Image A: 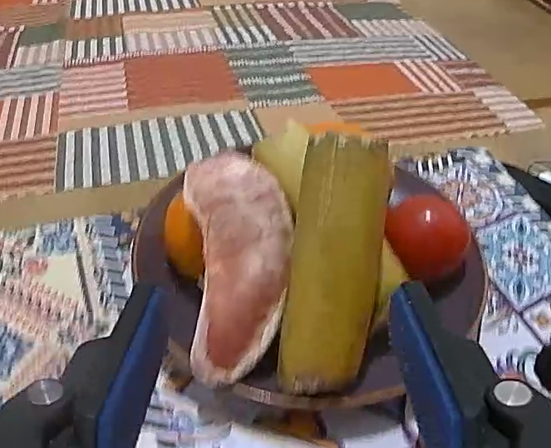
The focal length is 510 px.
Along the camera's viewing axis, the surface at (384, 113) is 0.779 m out.
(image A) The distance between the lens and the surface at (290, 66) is 0.865 m.
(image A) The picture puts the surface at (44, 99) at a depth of 0.740 m.
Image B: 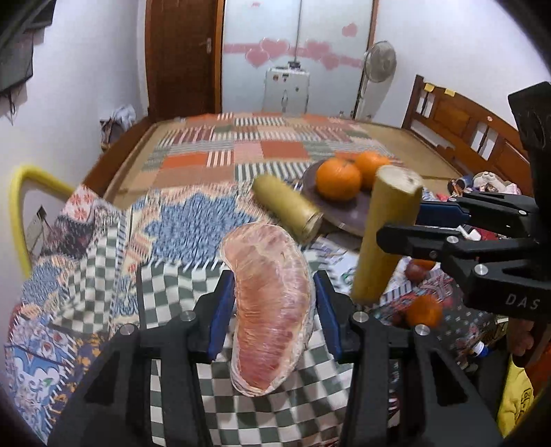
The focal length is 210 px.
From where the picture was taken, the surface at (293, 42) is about 1.457 m away.
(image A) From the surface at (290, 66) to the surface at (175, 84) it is 0.208 m.
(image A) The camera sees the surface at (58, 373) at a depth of 0.239 m.
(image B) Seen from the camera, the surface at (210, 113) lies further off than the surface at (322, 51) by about 0.765 m.
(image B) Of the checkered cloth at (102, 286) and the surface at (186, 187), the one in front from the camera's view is the checkered cloth at (102, 286).
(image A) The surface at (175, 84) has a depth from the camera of 0.793 m.
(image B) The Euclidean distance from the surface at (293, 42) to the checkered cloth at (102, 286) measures 2.208 m.
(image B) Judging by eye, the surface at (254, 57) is 1.523 m from the camera.
